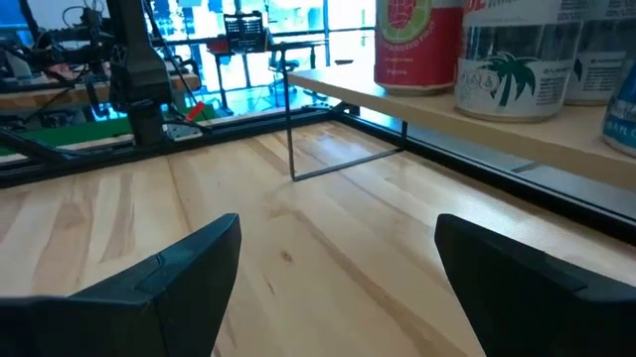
[request] Give me the range from the camera to pixel (275, 297).
[reply] Approximately 26.1 centimeters.
[request] What's the depth of pixel (388, 74) in this frame?
[reply] Maybe 23.8 centimeters.
[request] Is pixel (472, 250) located more distant from the camera compared to pixel (439, 202)? True or false?
[reply] False.
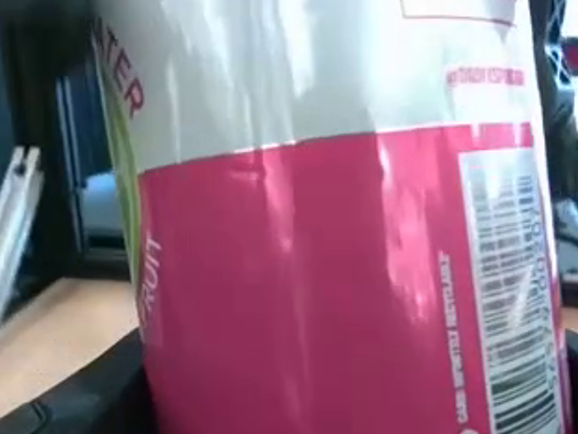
[request] Give me the range from the camera to pixel (201, 433).
[reply] Approximately 7.6 centimeters.
[request] What's the depth of pixel (517, 112) in this frame?
[reply] Maybe 7.9 centimeters.
[request] Is pixel (34, 67) located more distant from the camera compared to pixel (191, 325)? True or false?
[reply] True.
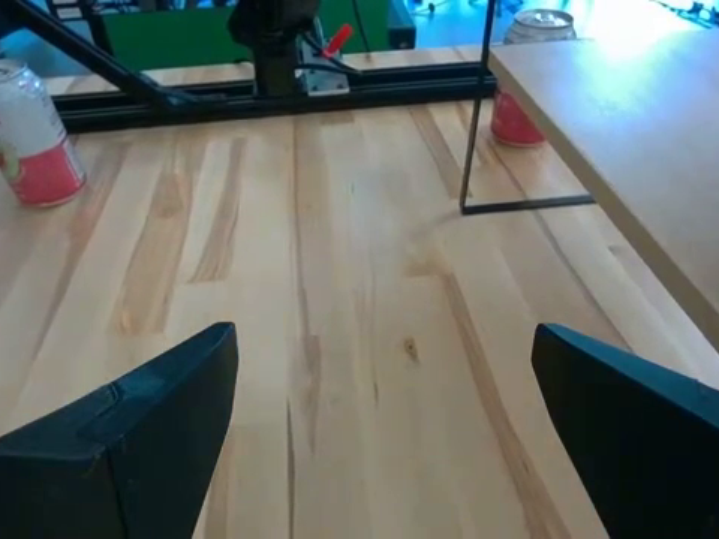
[request] Give me the range from the camera to pixel (300, 403).
[reply] Approximately 30.4 centimeters.
[request] What's the depth of pixel (707, 264) in this frame?
[reply] Maybe 17.7 centimeters.
[request] Is pixel (710, 352) located more distant from the camera compared to pixel (438, 57)? True or false?
[reply] False.
